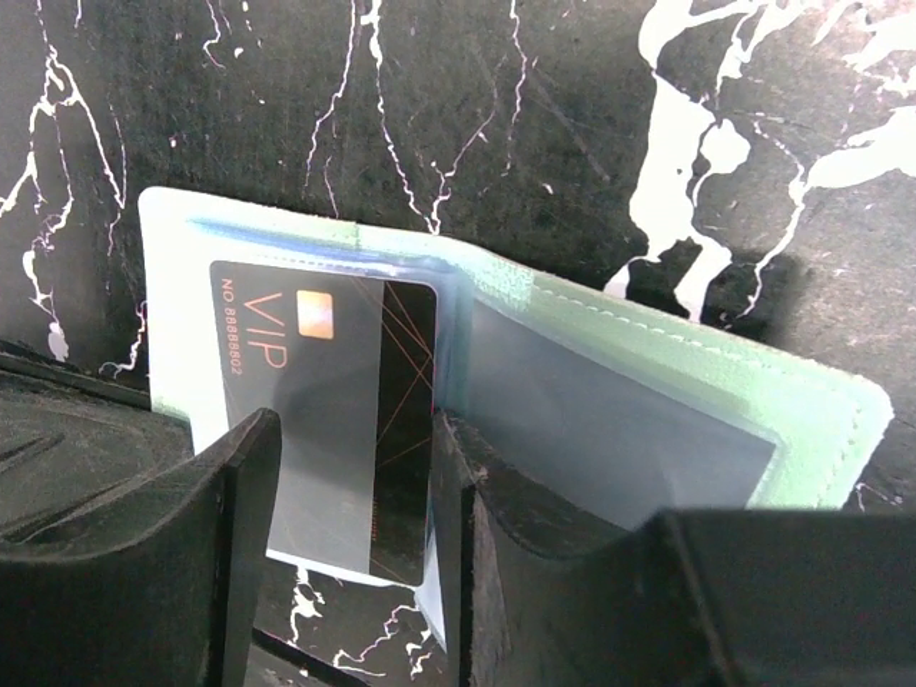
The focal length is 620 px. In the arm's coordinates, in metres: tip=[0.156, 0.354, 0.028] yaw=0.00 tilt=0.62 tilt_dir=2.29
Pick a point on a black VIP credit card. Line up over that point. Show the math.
Black VIP credit card: at (327, 372)
Spot straight below the gripper: (350, 423)
Error right in the image ≈ -0.006 m
Error up in the image ≈ 0.013 m
Image right, in the arm's axes = (cos(yaw), sin(yaw)) = (cos(0.00), sin(0.00)) = (1.000, 0.000)
Image up, in the arm's axes = (-sin(yaw), cos(yaw)) = (0.000, 1.000)
Move = error right × image right + error up × image up = -0.006 × (1.000, 0.000) + 0.013 × (0.000, 1.000) = (-0.006, 0.013) m
New position = tip + move = (0.156, 0.354) + (-0.006, 0.013) = (0.150, 0.367) m
Distance to move = √((-0.006)² + 0.013²) = 0.014 m
Lined up to begin with (within 0.02 m)? 0.014 < 0.02, so yes
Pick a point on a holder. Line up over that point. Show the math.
Holder: at (692, 388)
Spot straight below the gripper: (350, 423)
Error right in the image ≈ 0.071 m
Error up in the image ≈ 0.023 m
Image right, in the arm's axes = (cos(yaw), sin(yaw)) = (cos(0.00), sin(0.00)) = (1.000, 0.000)
Image up, in the arm's axes = (-sin(yaw), cos(yaw)) = (0.000, 1.000)
Move = error right × image right + error up × image up = 0.071 × (1.000, 0.000) + 0.023 × (0.000, 1.000) = (0.071, 0.023) m
New position = tip + move = (0.156, 0.354) + (0.071, 0.023) = (0.227, 0.377) m
Distance to move = √(0.071² + 0.023²) = 0.075 m
Lined up to begin with (within 0.02 m)? 0.075 ≥ 0.02, so no
